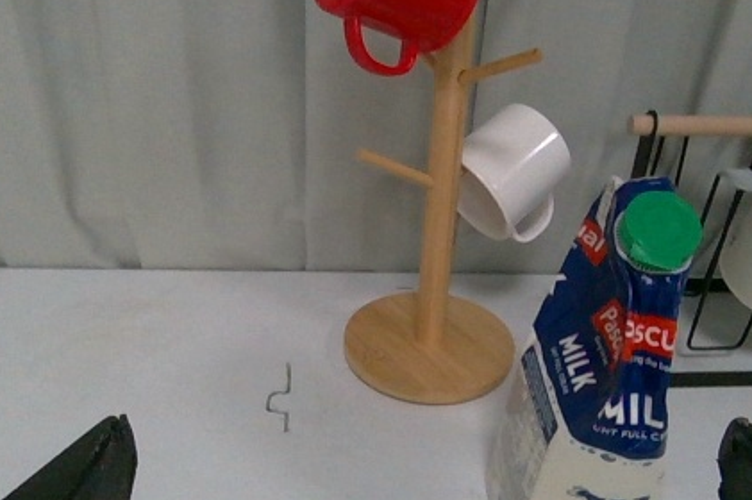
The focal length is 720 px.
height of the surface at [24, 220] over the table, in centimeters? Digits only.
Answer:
6.0
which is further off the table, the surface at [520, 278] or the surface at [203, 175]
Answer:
surface at [203, 175]
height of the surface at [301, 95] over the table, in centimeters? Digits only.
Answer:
17.1
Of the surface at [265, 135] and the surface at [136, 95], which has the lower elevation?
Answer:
surface at [265, 135]
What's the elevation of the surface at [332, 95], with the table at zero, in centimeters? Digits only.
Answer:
17.4
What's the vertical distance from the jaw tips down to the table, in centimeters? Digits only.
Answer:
25.7
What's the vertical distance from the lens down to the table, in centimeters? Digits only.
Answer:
32.7
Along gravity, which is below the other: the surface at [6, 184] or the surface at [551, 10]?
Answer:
surface at [6, 184]
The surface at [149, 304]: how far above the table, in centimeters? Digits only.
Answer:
0.0
